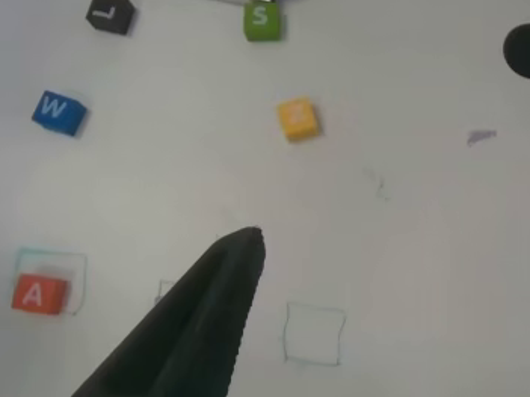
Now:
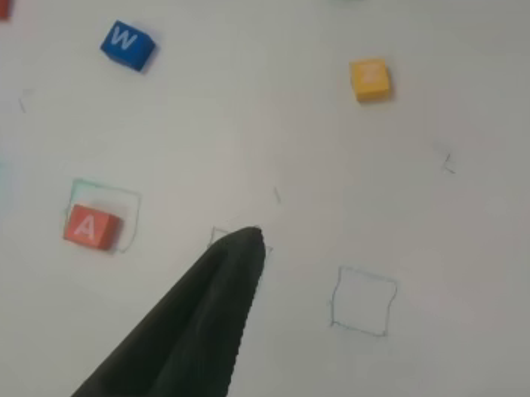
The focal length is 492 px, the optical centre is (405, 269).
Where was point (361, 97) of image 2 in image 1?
[291, 137]
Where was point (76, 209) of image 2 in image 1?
[22, 277]
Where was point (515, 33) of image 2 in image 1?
[433, 59]
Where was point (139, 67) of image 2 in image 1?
[73, 132]
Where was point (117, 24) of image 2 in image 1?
[45, 94]
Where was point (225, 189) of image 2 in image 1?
[168, 240]
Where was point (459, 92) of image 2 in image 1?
[386, 121]
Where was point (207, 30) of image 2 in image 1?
[136, 90]
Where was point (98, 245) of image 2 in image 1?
[48, 310]
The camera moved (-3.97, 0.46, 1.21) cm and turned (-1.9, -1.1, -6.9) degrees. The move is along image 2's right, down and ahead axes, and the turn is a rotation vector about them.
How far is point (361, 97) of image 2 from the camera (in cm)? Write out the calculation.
Match in image 1: (291, 137)
Lens distortion: small
With the camera's turn undone = (291, 137) rotated by (1.9, 1.1, 6.9) degrees = (318, 108)
Parallax in x = 318 - 361 = -43 px
Pixels from centre = 318 - 405 = -87 px
Depth = (focal length * move right - pixels from centre * move ahead) / parallax = (492 * (-3.97) - (-87) * 1.21) / (-43) = (-1953.24 - (-105.27)) / (-43) = -1847.97 / (-43) = 43.0 cm
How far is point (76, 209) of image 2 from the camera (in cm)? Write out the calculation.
Match in image 1: (22, 277)
Lens distortion: too large to triangulate
Estimated depth ≈ 38.9 cm
